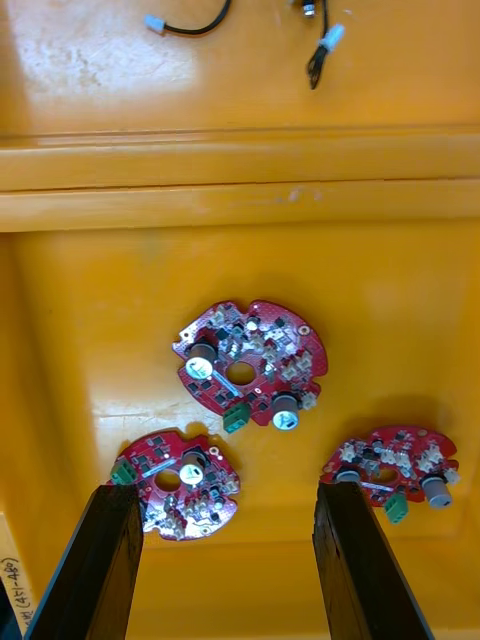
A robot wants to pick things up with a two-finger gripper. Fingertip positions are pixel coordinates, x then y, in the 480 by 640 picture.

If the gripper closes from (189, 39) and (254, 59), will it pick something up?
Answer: No

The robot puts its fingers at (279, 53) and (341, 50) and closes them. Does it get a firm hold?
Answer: Yes

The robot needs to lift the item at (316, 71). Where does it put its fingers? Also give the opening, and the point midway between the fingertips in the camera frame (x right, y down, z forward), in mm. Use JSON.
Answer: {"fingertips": [[277, 55], [339, 77]], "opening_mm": 28, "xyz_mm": [34, -106, 168]}

